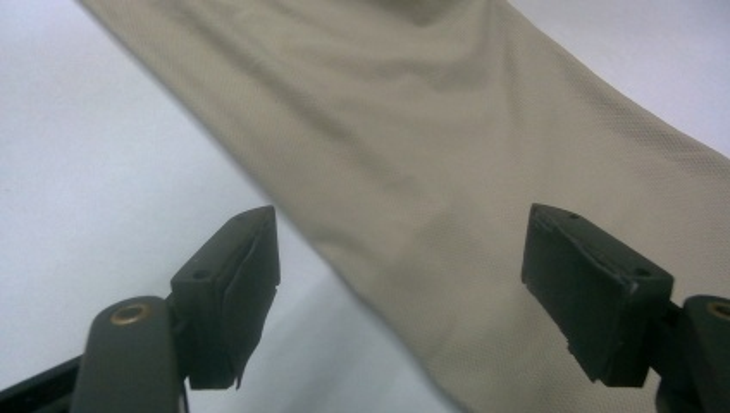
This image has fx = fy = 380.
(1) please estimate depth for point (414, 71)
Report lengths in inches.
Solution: 7.5 in.
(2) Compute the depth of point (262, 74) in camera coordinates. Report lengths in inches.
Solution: 7.3 in.
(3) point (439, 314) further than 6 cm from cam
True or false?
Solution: True.
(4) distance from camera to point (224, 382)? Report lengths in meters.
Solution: 0.069 m.
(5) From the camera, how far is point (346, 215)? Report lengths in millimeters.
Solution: 148 mm.
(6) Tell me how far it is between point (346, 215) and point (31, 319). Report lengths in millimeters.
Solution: 112 mm.
